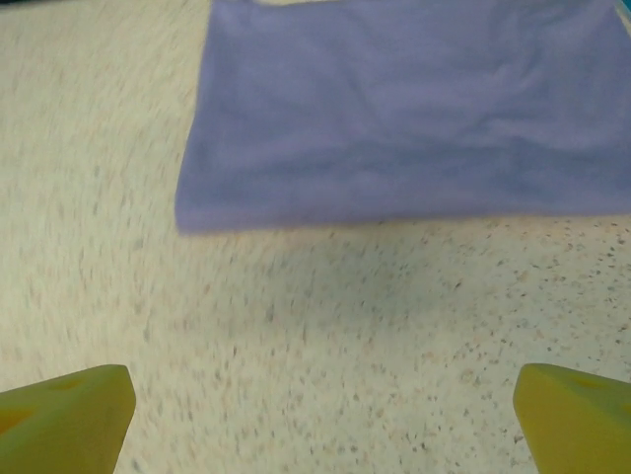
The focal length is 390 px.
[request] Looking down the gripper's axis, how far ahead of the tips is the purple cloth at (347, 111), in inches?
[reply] About 8.8 inches.
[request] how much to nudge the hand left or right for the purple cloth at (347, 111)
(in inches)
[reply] Looks like 0.8 inches right.
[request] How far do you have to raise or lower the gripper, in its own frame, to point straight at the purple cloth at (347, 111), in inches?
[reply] About 1.3 inches up.
